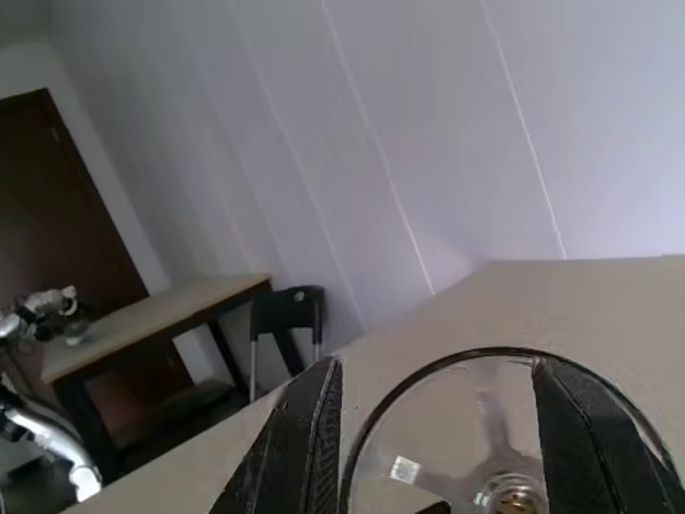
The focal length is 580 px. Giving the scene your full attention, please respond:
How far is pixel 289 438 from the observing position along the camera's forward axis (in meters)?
0.078

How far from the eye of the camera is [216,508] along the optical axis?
0.230ft

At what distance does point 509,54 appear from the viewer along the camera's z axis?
0.872 meters

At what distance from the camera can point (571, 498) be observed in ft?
0.264

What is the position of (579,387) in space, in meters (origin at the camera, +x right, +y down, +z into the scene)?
(0.037, 0.020, 0.087)

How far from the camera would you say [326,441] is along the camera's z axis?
0.271 ft

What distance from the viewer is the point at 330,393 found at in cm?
9.4

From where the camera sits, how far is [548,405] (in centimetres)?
9.4

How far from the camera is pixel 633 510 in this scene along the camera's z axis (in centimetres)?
6.5

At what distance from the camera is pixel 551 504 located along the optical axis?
0.091 m
